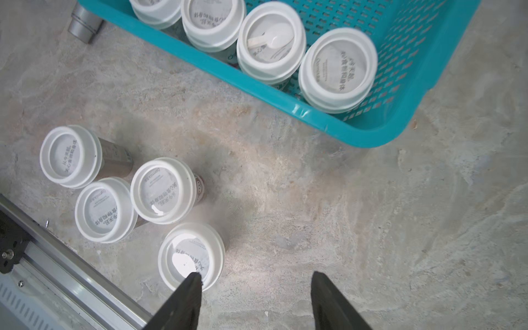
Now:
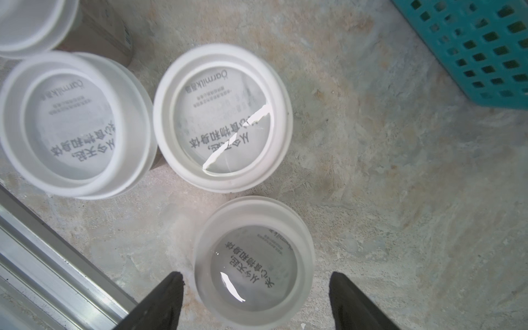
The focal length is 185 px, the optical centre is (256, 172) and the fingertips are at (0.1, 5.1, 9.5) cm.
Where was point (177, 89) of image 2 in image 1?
[140, 182]
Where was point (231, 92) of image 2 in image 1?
[163, 176]
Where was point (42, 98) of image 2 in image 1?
[90, 201]
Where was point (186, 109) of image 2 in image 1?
[146, 189]
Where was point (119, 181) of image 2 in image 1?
[122, 229]
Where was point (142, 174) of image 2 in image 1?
[133, 224]
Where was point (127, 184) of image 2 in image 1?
[126, 231]
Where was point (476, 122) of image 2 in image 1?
[334, 139]
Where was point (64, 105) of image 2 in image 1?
[99, 202]
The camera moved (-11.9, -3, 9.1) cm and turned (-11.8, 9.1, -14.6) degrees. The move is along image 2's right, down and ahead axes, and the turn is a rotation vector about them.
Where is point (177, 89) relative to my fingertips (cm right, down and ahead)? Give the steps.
In image 1: (140, 182)
Lens distortion: small
Corrected for the turn = (140, 182) rotated by (11.8, -9.1, 14.6) degrees = (97, 104)
Disparity in x = 97 - 177 = -80 px
Pixels from centre = 97 - 256 = -159 px
Depth = (focal length * move right - pixels from centre * move ahead) / disparity = (185 * (-11.9) - (-159) * 9.1) / (-80) = (-2201.5 - (-1446.9)) / (-80) = -754.6 / (-80) = 9.4 cm
Right of the camera: about -4.0 cm
Down from the camera: about -4.0 cm
Offset = (right, down, depth) - fingertips = (-4.0, -4.0, 9.4) - (0.1, 5.1, 9.5) = (-4.1, -9.1, -0.1) cm
Would the fingertips close on that exact spot? no
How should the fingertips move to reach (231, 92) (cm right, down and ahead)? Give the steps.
In image 1: (163, 176)
Lens distortion: small
Corrected for the turn = (163, 176) rotated by (11.8, -9.1, 14.6) degrees = (127, 105)
Disparity in x = 127 - 231 = -104 px
Pixels from centre = 127 - 256 = -129 px
Depth = (focal length * move right - pixels from centre * move ahead) / disparity = (185 * (-11.9) - (-129) * 9.1) / (-104) = (-2201.5 - (-1173.9)) / (-104) = -1027.6 / (-104) = 9.9 cm
Right of the camera: about -1.4 cm
Down from the camera: about -4.0 cm
Offset = (right, down, depth) - fingertips = (-1.4, -4.0, 9.9) - (0.1, 5.1, 9.5) = (-1.5, -9.1, 0.4) cm
Would the fingertips close on that exact spot? no
